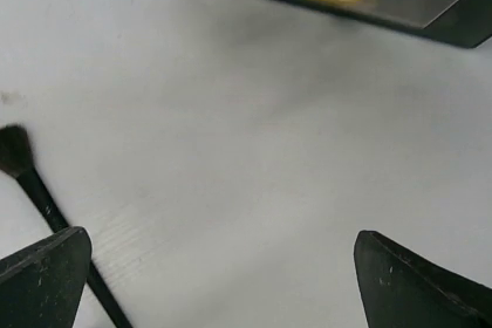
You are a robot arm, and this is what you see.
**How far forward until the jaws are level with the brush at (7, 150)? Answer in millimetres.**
163 millimetres

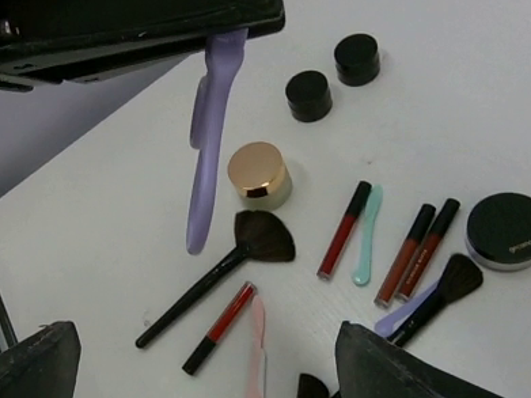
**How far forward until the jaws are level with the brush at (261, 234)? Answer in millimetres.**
284 millimetres

